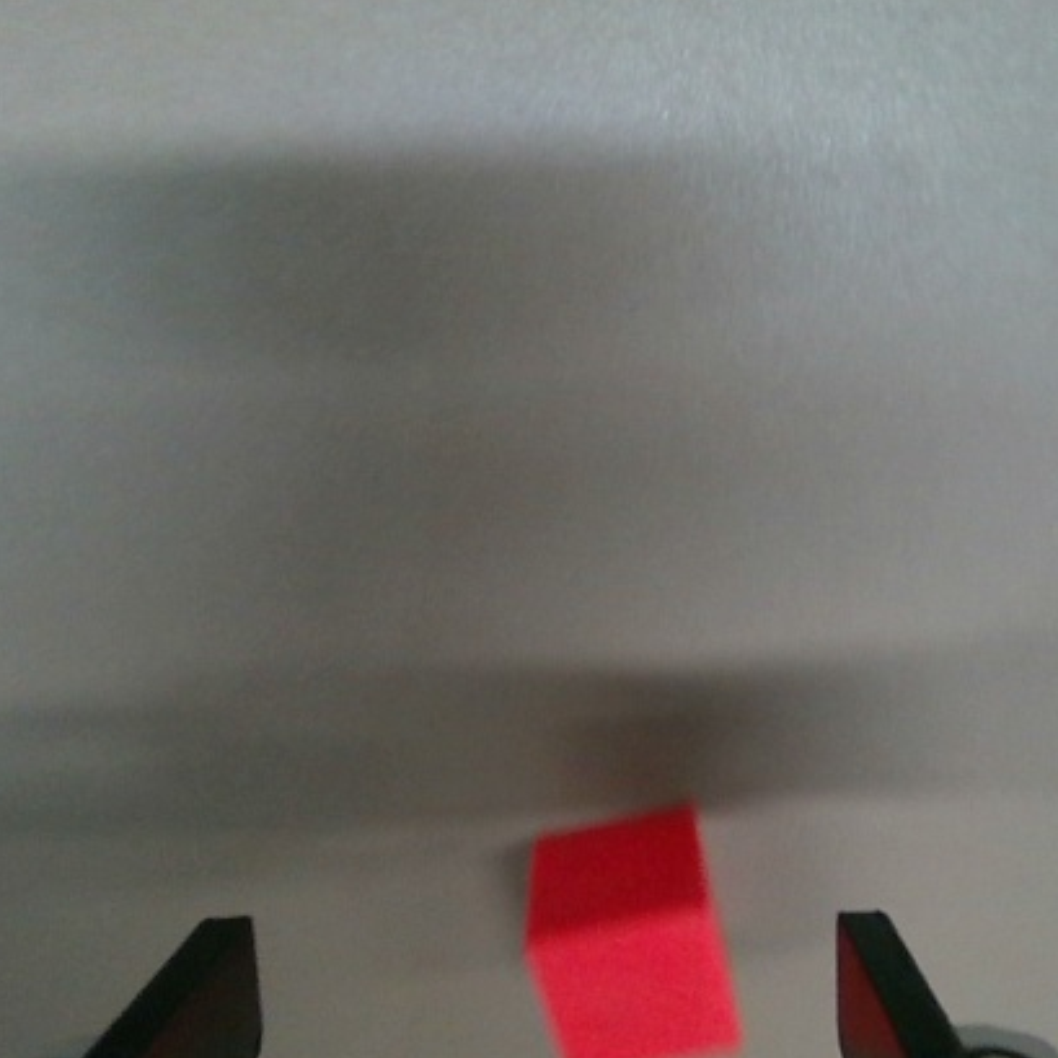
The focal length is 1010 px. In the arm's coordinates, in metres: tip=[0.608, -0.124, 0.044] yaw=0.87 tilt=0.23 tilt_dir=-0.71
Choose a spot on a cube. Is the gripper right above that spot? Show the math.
Cube: at (635, 942)
Where the gripper would land: (559, 785)
Offset right in the picture ≈ 0.014 m
Offset up in the picture ≈ -0.015 m
Picture right, in the arm's axes = (cos(yaw), sin(yaw)) = (cos(0.87), sin(0.87)) = (0.645, 0.764)
Picture up, in the arm's axes = (-sin(yaw), cos(yaw)) = (-0.764, 0.645)
Move = offset right × picture right + offset up × picture up = 0.014 × (0.645, 0.764) + (-0.015) × (-0.764, 0.645) = (0.020, 0.001) m
Target = tip + move = (0.608, -0.124) + (0.020, 0.001) = (0.628, -0.123) m
Length of the move = √(0.020² + 0.001²) = 0.02002 m
Lined up (within 0.02 m)? 0.02002 ≥ 0.02, so no
